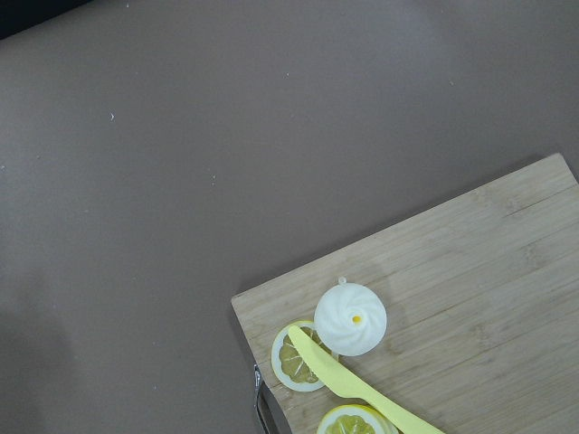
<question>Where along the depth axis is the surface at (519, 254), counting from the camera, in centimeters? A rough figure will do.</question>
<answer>~34 centimeters</answer>
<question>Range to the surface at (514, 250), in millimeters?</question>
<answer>~343 millimeters</answer>
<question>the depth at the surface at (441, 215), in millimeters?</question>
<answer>~354 millimeters</answer>
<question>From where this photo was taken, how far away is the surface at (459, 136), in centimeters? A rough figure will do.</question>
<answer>~39 centimeters</answer>
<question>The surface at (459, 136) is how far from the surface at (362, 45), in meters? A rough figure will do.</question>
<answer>~0.13 meters</answer>
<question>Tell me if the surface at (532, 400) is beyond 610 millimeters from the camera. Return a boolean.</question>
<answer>false</answer>
